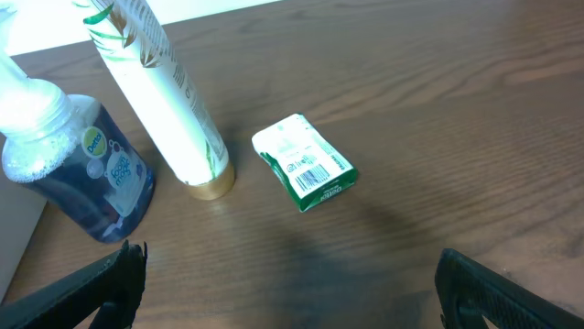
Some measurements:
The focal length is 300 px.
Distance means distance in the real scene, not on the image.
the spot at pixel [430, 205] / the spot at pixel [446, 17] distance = 13.0 in
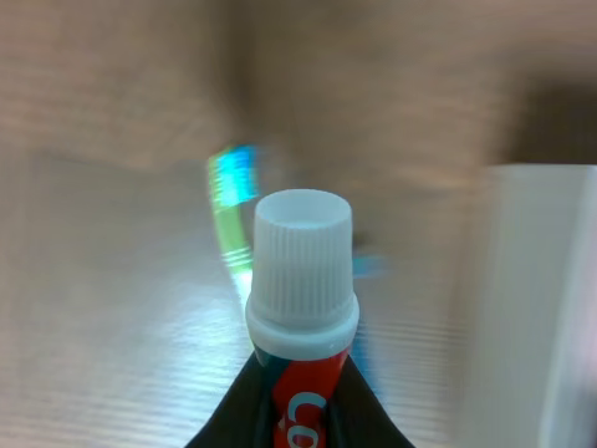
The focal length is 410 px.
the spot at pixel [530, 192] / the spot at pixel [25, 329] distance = 12.4 in
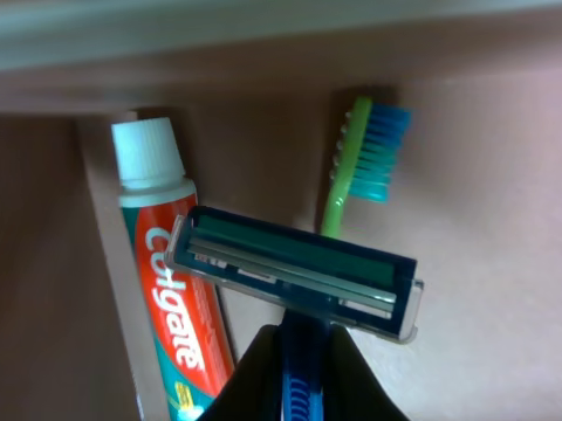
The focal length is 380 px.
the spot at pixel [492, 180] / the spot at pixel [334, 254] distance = 2.8 in
